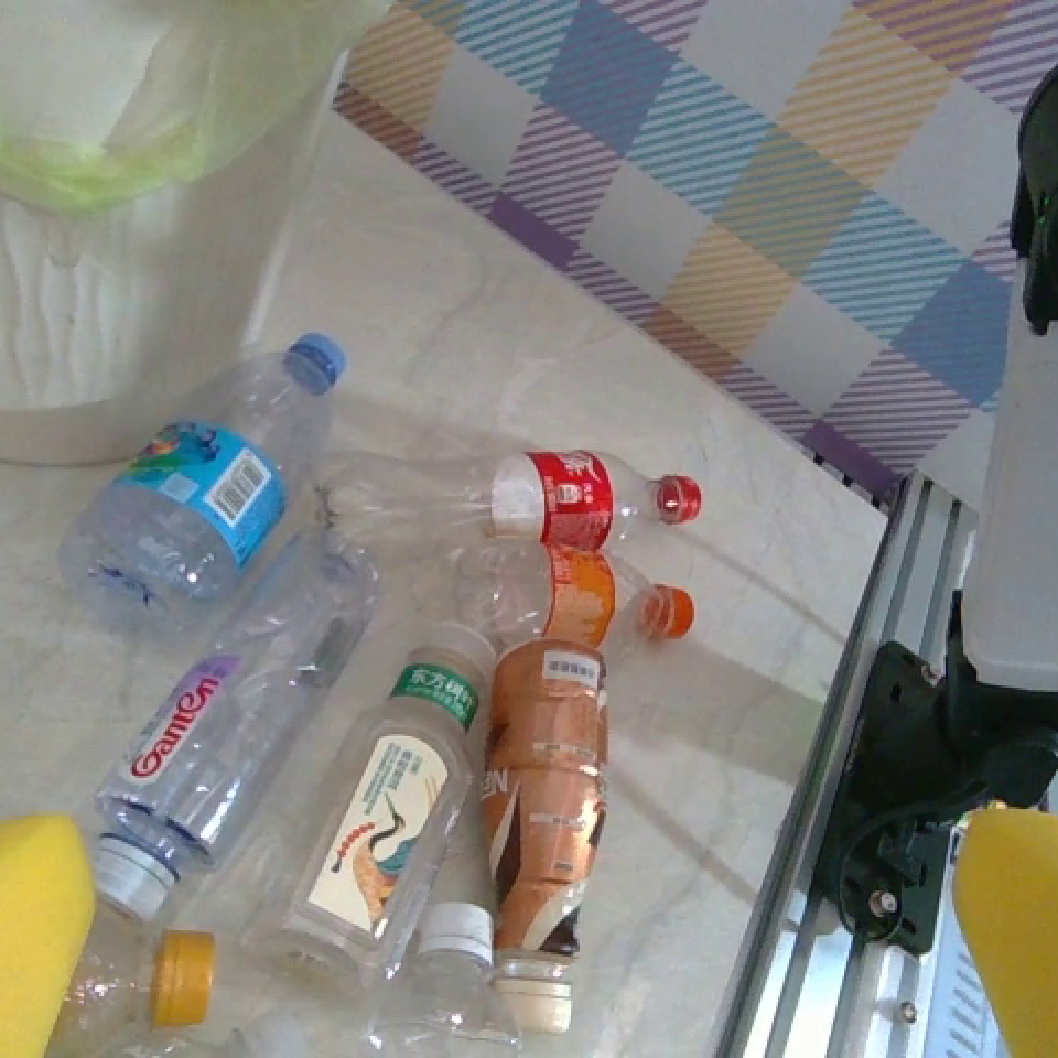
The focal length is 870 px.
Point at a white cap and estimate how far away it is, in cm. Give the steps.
Location: (133, 880)
Edge pixels: (96, 857), (164, 898)
Size in pixels = √((164 - 96)² + (898 - 857)²) = 79 px
True size ≈ 2.8 cm
Depth = focal length × true size / size in pixels = 870 × 2.8 / 79 = 30.8 cm
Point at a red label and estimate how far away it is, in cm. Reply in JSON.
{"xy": [578, 490], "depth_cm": 47.7}
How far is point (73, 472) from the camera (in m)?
0.435
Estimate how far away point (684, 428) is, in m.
0.651
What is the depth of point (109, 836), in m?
0.314
